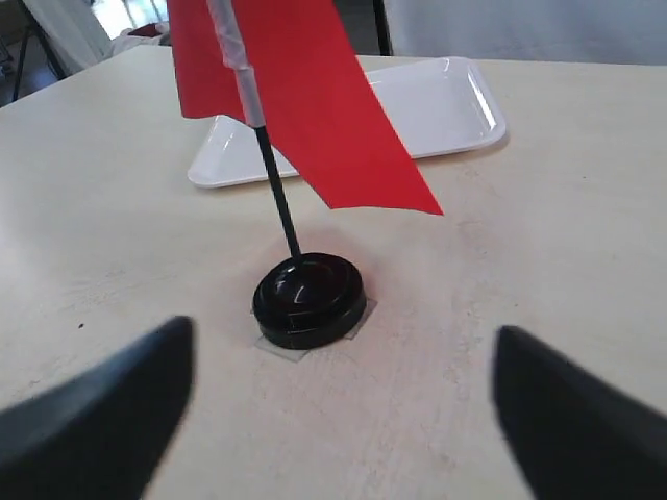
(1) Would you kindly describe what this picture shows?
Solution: A red flag on a thin pole stands in a round black base on a pale tabletop, with a white tray behind it and blurred dark gripper fingers at the lower edges.
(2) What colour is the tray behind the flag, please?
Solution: White
(3) Guess how far the flag at (x=303, y=94) is from the lens. Use a full sentence.
Solution: The depth of the flag at (x=303, y=94) is 23.9 centimetres.
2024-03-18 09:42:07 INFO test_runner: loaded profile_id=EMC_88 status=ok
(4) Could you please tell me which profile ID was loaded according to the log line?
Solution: The loaded profile ID was EMC_88.
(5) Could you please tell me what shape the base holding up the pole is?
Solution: Round, like a disc
(6) How far does the camera sit from the point at (x=523, y=271)? Use a full sentence.
Solution: In camera coordinates, the point at (x=523, y=271) has a depth of 29.7 centimetres.
(7) How far apart are the flag at (x=303, y=94) and the point at (x=489, y=269) in real space, point to point? Reply in plain English.
Solution: Straight-line distance, the flag at (x=303, y=94) to the point at (x=489, y=269): 15.1 centimetres.
